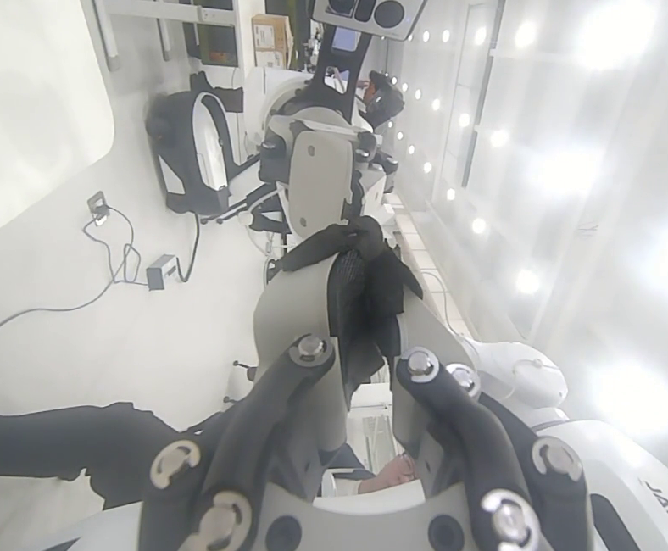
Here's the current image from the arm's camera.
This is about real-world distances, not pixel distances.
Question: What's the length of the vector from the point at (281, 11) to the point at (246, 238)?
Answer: Somewhere around 7.6 ft.

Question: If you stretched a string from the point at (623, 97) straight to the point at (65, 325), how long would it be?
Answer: Around 16.9 ft.

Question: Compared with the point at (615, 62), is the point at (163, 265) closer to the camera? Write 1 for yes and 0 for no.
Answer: 1

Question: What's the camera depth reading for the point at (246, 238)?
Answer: Looks like 14.0 ft.

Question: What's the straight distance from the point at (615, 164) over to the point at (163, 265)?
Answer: Approximately 15.2 ft.

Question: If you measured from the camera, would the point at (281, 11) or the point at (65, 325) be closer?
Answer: The point at (65, 325) is closer to the camera.

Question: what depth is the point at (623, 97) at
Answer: 12.2 ft, roughly.

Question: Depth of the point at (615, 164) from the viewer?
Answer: Somewhere near 12.9 ft.

